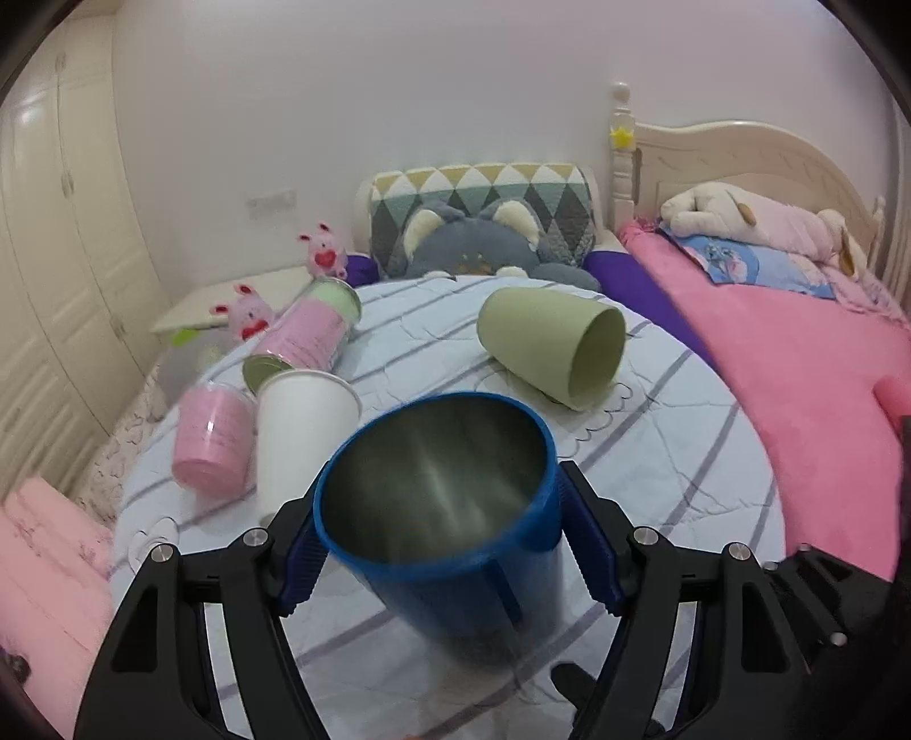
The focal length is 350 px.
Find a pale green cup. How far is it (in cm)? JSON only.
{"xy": [564, 342], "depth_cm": 21.4}
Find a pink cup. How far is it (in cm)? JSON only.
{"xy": [213, 445], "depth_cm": 19.7}
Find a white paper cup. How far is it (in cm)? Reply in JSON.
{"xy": [308, 409], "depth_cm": 19.2}
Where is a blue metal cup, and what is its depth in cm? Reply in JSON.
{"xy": [438, 504], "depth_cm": 12.0}
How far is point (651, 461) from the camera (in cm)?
20.1
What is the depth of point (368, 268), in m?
0.968
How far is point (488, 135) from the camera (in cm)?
93.8
